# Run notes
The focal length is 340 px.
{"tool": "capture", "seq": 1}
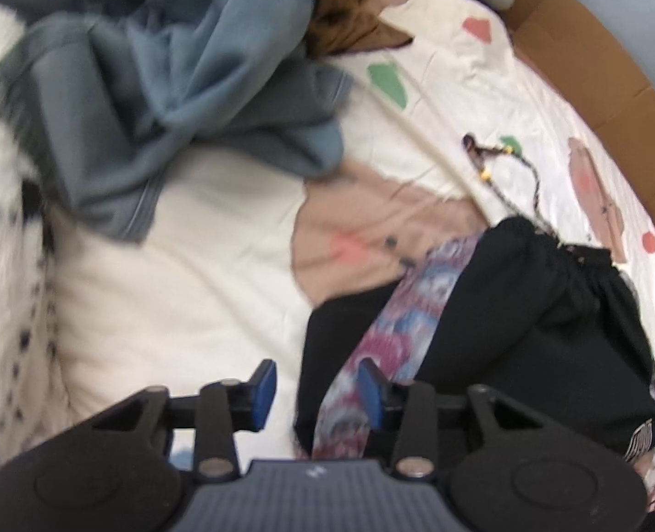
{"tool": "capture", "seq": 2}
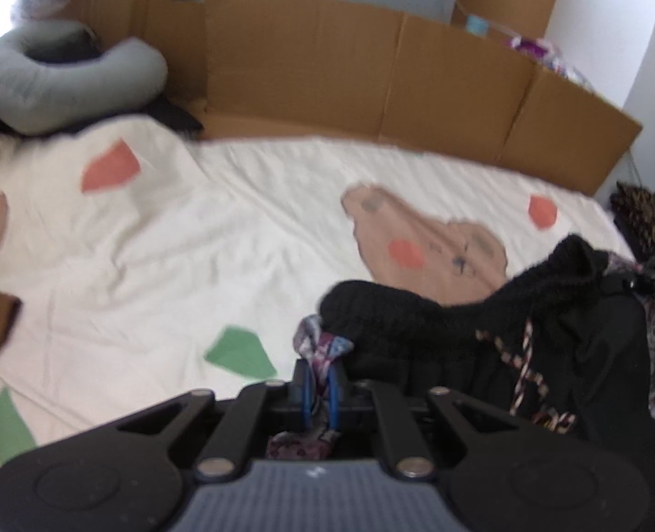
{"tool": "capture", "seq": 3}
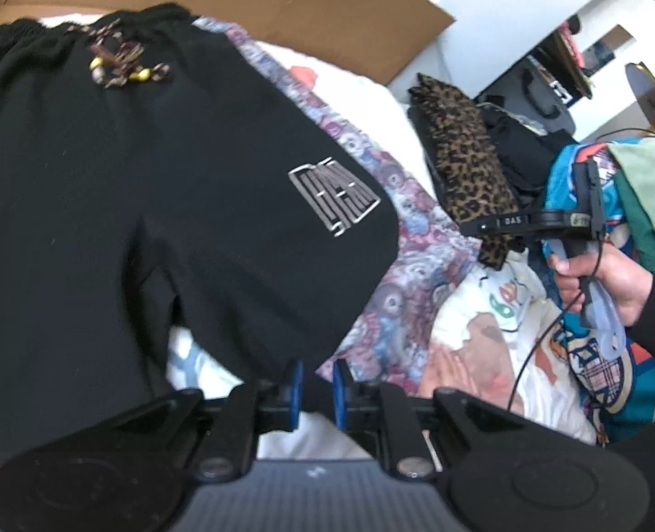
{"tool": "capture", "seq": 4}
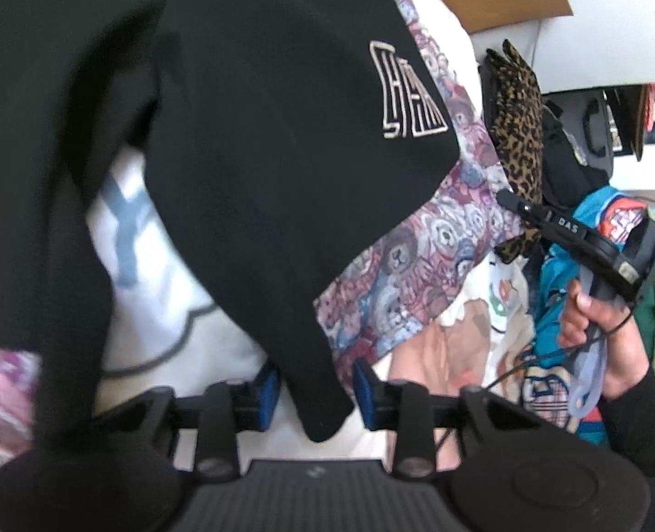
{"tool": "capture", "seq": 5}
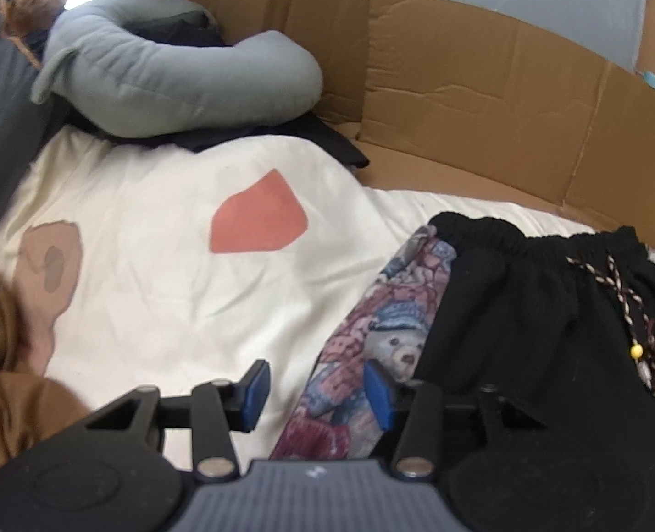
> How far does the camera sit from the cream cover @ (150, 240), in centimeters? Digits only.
19.8
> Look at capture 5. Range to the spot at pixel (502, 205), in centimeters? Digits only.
32.6
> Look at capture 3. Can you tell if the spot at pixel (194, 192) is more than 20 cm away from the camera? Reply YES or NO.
YES.
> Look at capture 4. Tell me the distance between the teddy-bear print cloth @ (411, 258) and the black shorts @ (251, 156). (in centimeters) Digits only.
14.3
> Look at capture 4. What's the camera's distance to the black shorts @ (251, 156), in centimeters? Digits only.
14.5
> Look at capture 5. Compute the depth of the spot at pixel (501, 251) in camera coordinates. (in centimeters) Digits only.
23.3
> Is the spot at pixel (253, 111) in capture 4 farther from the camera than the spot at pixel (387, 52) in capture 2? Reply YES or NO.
NO.
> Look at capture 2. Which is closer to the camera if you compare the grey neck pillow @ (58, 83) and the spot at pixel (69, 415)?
spot at pixel (69, 415)
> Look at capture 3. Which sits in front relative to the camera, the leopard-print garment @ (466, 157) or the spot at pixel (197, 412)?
spot at pixel (197, 412)
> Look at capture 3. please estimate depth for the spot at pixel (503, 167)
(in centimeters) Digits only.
65.9
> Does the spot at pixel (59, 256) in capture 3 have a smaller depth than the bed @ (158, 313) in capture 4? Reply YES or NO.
NO.
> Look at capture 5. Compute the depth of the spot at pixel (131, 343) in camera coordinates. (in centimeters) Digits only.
17.6
